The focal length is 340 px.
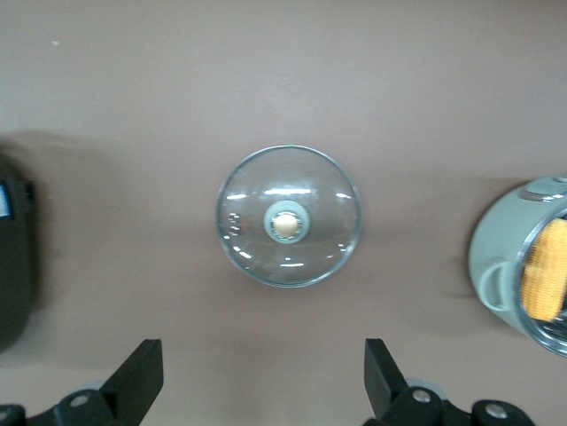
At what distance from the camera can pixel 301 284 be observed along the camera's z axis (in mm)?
589

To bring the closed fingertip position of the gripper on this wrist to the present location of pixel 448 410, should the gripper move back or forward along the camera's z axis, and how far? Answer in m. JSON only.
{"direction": "back", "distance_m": 0.063}

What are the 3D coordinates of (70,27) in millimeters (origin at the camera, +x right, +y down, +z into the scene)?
(-335, -293, 529)

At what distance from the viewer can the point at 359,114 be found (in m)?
0.54

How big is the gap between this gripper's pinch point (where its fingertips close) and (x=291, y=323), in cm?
46.5

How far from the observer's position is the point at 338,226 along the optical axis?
1.895ft

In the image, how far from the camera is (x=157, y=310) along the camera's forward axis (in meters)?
0.61

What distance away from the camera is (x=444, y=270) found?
23.11 inches

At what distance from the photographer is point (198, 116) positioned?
54.9 centimetres

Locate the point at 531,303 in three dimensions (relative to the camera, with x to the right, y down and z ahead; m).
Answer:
(0.344, 0.121, 0.478)

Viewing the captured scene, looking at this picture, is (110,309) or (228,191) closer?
(228,191)

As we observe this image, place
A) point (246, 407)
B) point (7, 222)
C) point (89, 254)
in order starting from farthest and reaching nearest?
point (246, 407)
point (89, 254)
point (7, 222)

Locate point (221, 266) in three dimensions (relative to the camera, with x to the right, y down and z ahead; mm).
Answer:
(-111, 86, 595)

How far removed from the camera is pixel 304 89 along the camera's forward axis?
538 mm

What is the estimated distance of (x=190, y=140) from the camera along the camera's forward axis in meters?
0.56

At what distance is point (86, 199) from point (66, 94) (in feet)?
0.56

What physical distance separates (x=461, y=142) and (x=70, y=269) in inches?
27.46

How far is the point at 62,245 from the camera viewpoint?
594 millimetres

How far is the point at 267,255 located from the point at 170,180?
0.20 metres

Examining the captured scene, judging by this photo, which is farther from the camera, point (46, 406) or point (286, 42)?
point (46, 406)

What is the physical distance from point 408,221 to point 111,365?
1.963ft

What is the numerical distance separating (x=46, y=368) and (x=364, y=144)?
2.321 feet

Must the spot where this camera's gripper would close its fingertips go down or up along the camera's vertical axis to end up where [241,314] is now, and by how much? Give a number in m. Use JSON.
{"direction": "down", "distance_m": 0.111}

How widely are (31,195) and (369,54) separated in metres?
0.60

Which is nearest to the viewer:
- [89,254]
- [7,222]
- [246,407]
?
[7,222]

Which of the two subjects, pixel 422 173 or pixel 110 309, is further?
pixel 110 309

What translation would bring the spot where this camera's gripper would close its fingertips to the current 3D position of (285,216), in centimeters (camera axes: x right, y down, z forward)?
(0.9, -6.3, 40.2)
